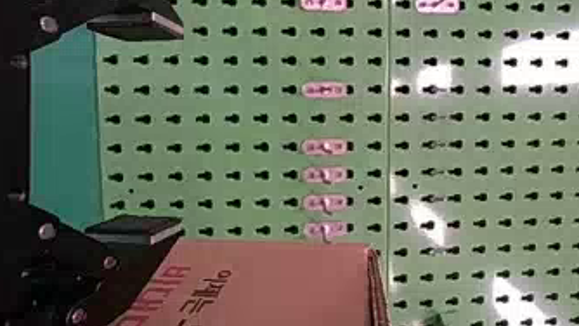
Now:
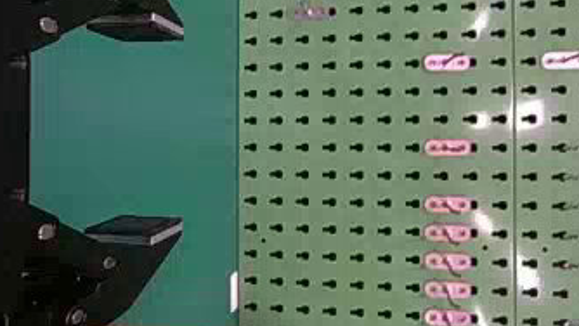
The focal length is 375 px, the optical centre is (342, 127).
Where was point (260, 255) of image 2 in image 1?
[129, 207]
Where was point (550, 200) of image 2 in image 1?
[419, 139]
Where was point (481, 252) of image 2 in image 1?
[356, 191]
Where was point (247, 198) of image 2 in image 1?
[110, 146]
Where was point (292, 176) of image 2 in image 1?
[161, 121]
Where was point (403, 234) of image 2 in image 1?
[280, 178]
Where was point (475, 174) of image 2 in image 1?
[351, 116]
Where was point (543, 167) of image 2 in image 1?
[413, 108]
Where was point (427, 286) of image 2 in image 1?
[305, 228]
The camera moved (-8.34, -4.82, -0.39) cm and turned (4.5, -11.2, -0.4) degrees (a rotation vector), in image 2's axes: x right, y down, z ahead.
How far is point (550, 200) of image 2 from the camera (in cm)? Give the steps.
Same point in image 1: (419, 139)
Lens distortion: small
With the camera's turn undone = (419, 139) rotated by (-4.5, 11.2, 0.4) degrees = (500, 171)
Disparity in x = 500 − 550 = -50 px
Pixels from centre = 500 − 342 = 158 px
Depth = (focal length × move right − pixels from centre × move ahead) / disparity = (375 × (-8.34) − 158 × (-0.39)) / (-50) = (-3127.5 − (-61.62)) / (-50) = -3065.88 / (-50) = 61.3 cm
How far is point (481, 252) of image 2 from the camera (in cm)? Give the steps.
Same point in image 1: (356, 191)
Lens distortion: small
With the camera's turn undone = (356, 191) rotated by (-4.5, 11.2, 0.4) degrees = (431, 224)
Disparity in x = 431 − 481 = -50 px
Pixels from centre = 431 − 342 = 89 px
Depth = (focal length × move right − pixels from centre × move ahead) / disparity = (375 × (-8.34) − 89 × (-0.39)) / (-50) = (-3127.5 − (-34.71)) / (-50) = -3092.79 / (-50) = 61.9 cm
